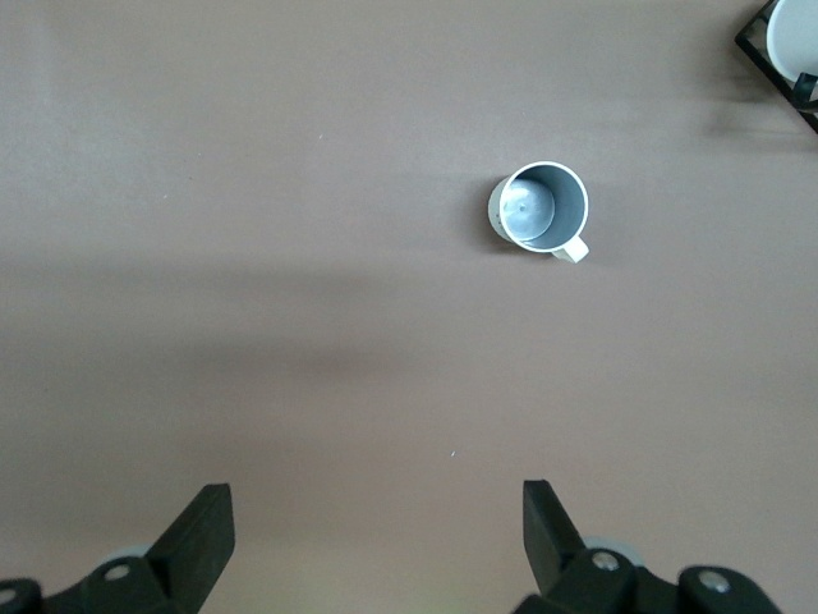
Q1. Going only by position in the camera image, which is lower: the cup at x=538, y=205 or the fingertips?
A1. the fingertips

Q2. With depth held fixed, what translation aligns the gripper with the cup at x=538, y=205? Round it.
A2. 15 centimeters to the right, then 13 centimeters up

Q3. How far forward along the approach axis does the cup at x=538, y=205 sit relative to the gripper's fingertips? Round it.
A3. approximately 39 centimeters

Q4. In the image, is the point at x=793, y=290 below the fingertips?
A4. no

